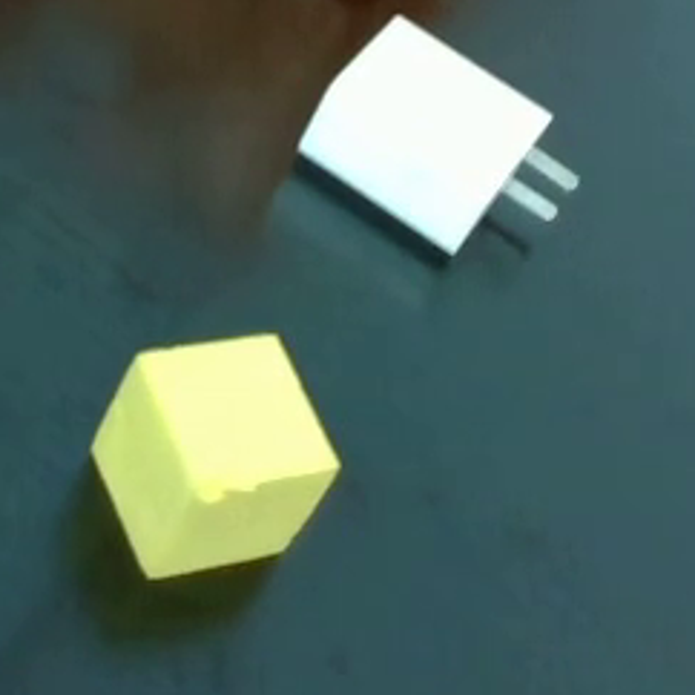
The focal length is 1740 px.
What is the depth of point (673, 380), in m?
0.473
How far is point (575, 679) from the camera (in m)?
0.399
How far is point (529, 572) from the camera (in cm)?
41.4
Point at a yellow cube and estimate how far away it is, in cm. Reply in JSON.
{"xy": [216, 460], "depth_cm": 35.7}
